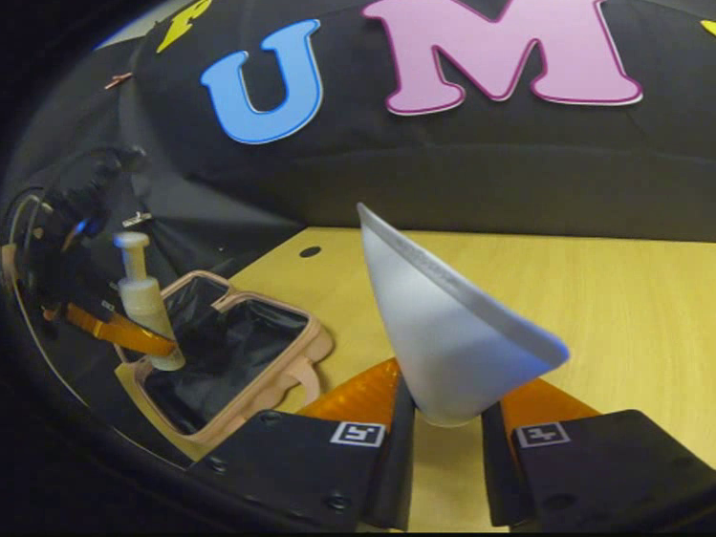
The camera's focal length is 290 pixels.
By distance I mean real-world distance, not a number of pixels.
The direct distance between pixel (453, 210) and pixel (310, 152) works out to 32.0cm.
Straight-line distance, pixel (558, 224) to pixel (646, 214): 17.6cm.
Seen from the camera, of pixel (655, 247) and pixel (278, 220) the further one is pixel (278, 220).
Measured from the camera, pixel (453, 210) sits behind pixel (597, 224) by 14.8cm.
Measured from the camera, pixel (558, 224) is 41.3cm away.
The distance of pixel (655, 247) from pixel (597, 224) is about 13.5cm.
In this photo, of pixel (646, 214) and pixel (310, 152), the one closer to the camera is pixel (646, 214).
